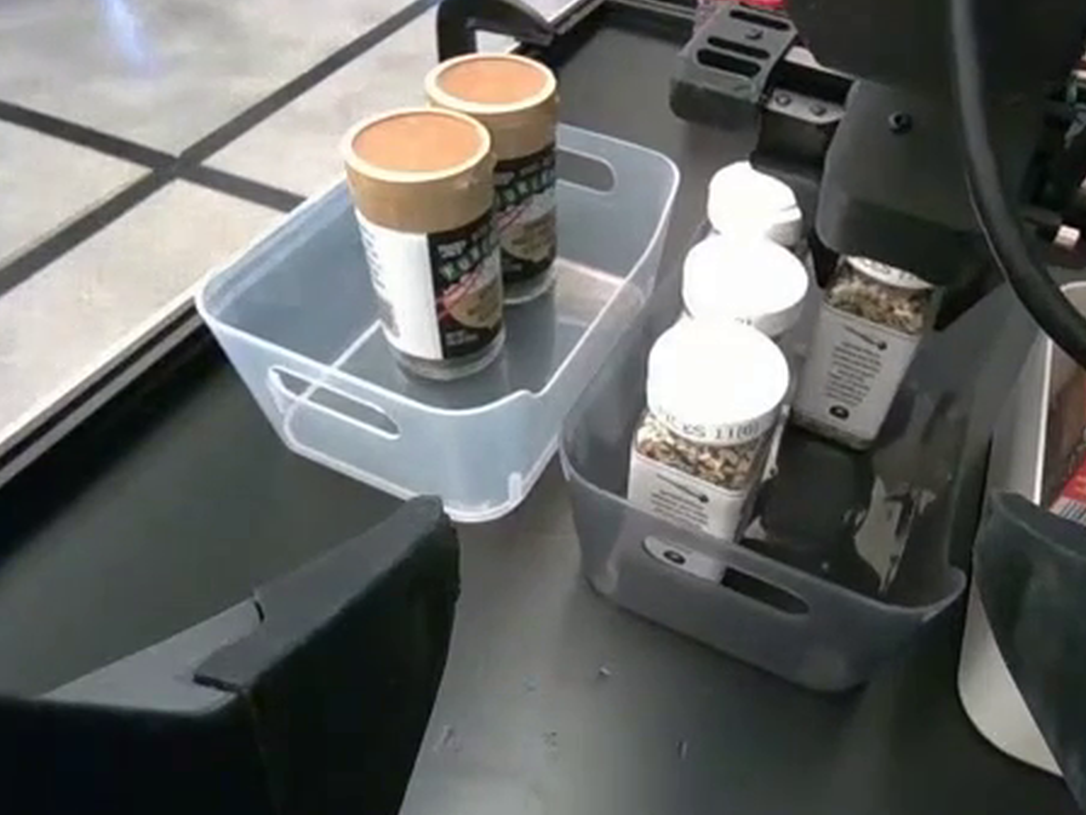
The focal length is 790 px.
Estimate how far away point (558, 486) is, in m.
0.355
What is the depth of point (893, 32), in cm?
15.6
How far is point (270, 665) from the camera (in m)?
0.061
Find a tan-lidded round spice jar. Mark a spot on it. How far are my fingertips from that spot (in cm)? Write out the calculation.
Where the fingertips would meet: pixel (717, 536), depth ~ 11.0 cm
Tan-lidded round spice jar: pixel (420, 149), depth ~ 32.0 cm
Ahead = object depth - fingertip depth = 32.0 - 11.0 = 21.0 cm
Right of the fingertips ~ -10.2 cm
Down from the fingertips ~ -12.1 cm
Straight-line distance = sqrt(ahead**2 + right**2 + down**2) = sqrt(21.0**2 + (-10.2)**2 + (-12.1)**2) = 26.3 cm
